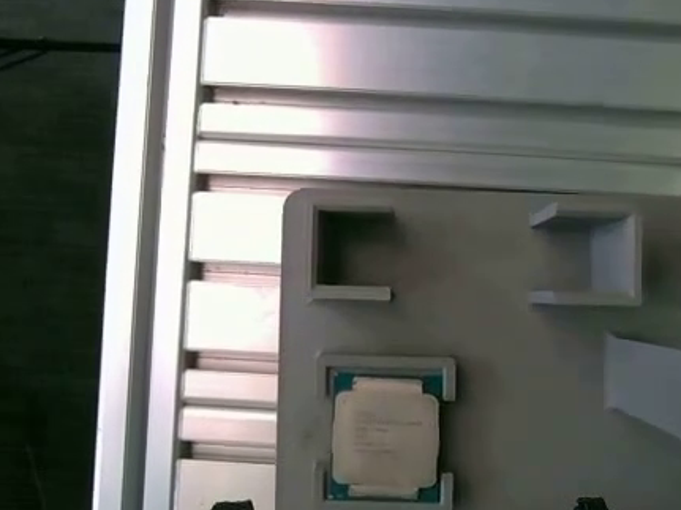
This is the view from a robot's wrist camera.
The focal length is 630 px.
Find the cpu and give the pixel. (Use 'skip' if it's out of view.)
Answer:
(386,435)
